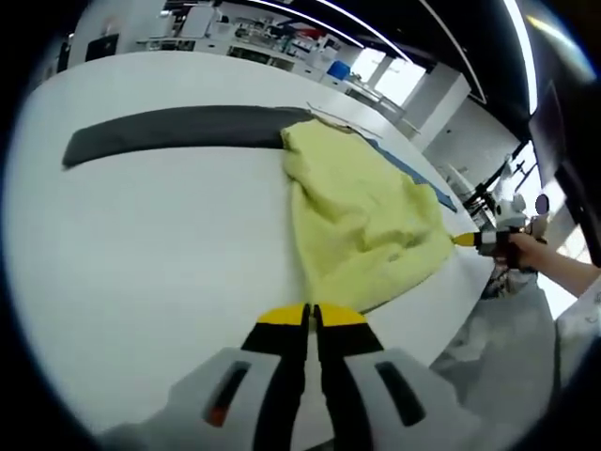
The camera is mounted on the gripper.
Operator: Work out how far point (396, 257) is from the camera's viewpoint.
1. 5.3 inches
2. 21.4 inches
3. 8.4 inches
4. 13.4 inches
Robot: 3
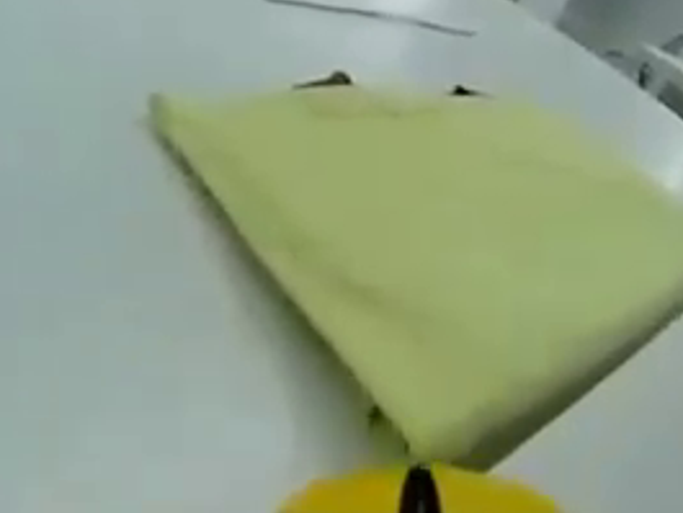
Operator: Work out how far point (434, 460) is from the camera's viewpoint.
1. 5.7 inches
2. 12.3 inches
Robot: 1
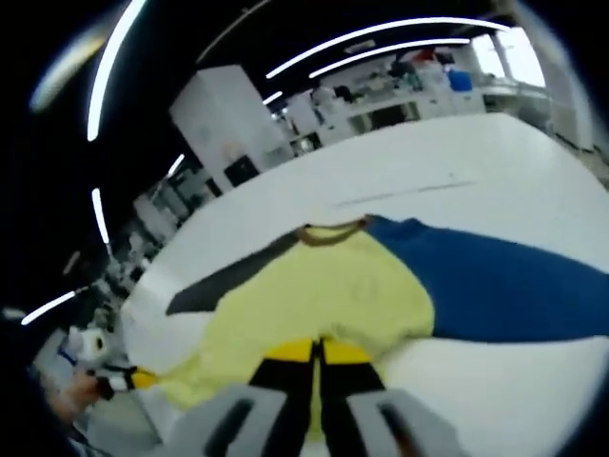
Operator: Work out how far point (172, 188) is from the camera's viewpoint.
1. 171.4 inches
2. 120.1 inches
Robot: 1
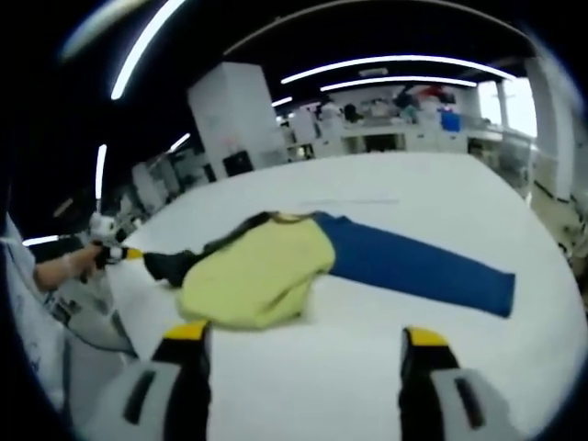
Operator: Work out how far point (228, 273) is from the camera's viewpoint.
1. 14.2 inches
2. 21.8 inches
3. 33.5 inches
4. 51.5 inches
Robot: 1
